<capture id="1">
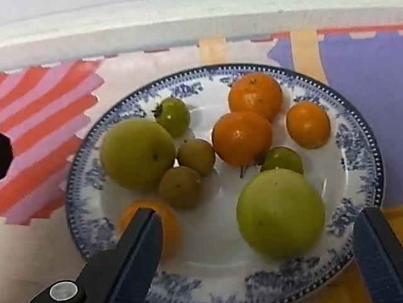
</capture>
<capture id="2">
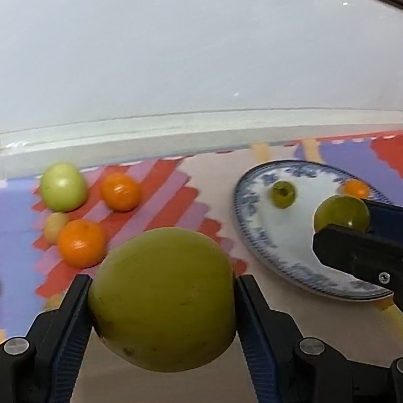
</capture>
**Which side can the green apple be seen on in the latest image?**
left

